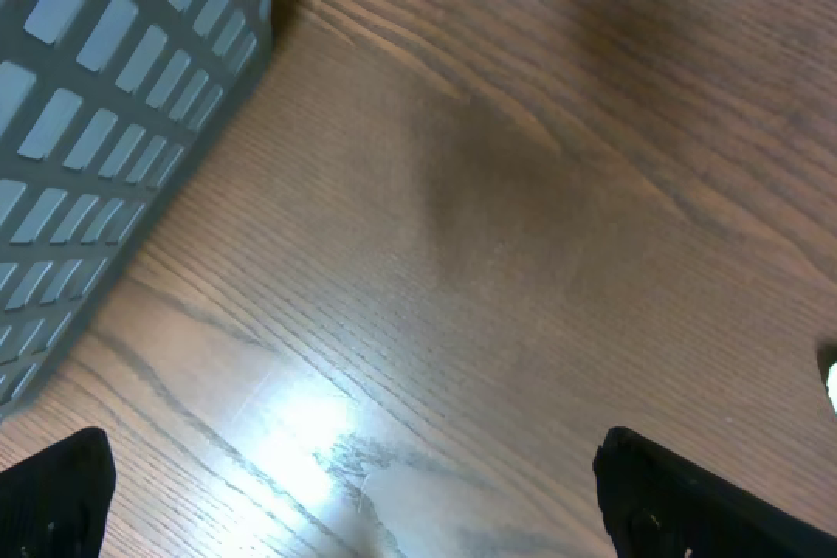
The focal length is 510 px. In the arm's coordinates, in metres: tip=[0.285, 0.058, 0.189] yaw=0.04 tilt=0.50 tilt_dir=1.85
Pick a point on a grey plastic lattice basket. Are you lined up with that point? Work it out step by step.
Grey plastic lattice basket: pixel (41, 109)
Going straight down, the gripper lands at: (391, 348)
Gap right in the image: about -0.107 m
Gap up in the image: about 0.090 m
Image right, in the arm's axes = (cos(yaw), sin(yaw)) = (cos(0.04), sin(0.04)) = (0.999, 0.040)
Image up, in the arm's axes = (-sin(yaw), cos(yaw)) = (-0.040, 0.999)
Move = gap right * image right + gap up * image up = -0.107 * (0.999, 0.040) + 0.090 * (-0.040, 0.999) = (-0.110, 0.086) m
Goal = tip + move = (0.285, 0.058) + (-0.110, 0.086) = (0.175, 0.144) m
Length of the move = sqrt((-0.110)^2 + 0.086^2) = 0.140 m
Lined up (within 0.02 m)? 0.140 >= 0.02, so no
